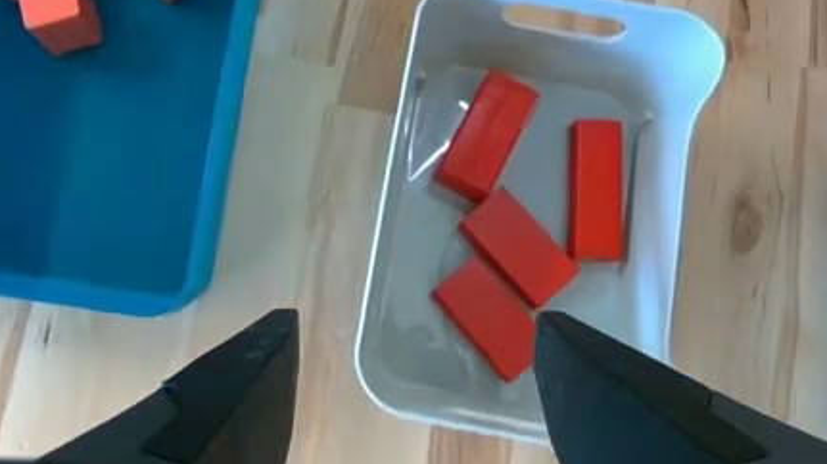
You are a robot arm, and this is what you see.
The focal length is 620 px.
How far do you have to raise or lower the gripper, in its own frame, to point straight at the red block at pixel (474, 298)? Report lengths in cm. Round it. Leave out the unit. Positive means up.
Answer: -8
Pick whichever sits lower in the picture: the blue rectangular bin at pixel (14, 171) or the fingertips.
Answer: the fingertips
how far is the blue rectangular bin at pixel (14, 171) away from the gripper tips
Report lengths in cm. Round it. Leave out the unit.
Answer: 31
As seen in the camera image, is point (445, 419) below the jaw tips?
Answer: yes
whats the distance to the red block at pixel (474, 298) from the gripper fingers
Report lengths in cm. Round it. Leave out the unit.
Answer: 21
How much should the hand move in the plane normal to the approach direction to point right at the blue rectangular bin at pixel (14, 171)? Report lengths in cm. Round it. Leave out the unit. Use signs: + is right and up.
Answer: (-21, -3)
